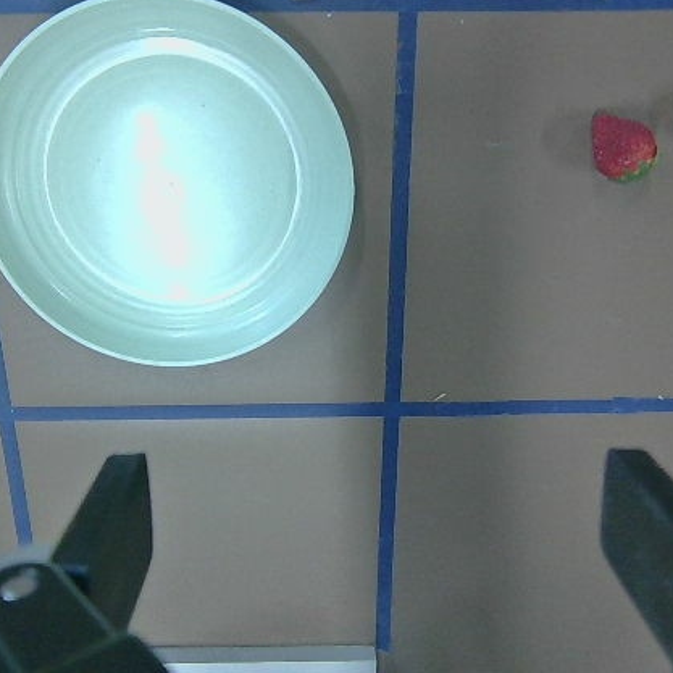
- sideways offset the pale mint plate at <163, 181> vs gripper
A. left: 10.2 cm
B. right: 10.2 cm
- A. left: 10.2 cm
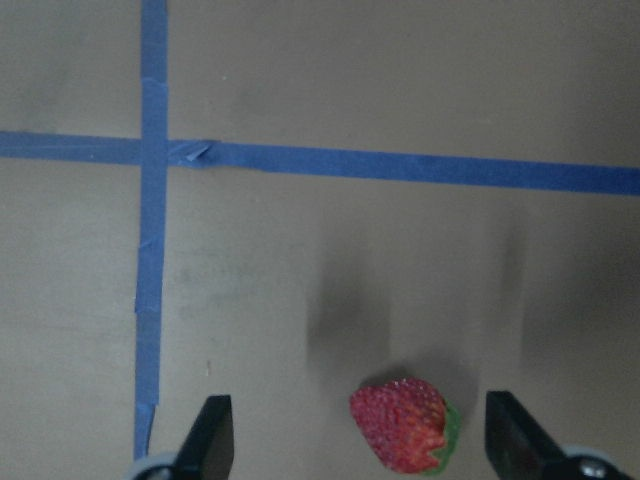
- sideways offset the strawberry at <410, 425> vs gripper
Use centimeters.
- Right: 1.8 cm.
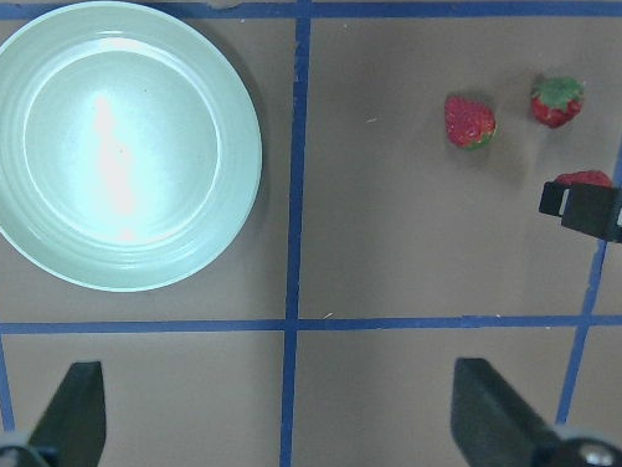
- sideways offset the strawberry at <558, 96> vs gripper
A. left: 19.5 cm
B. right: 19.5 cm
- B. right: 19.5 cm
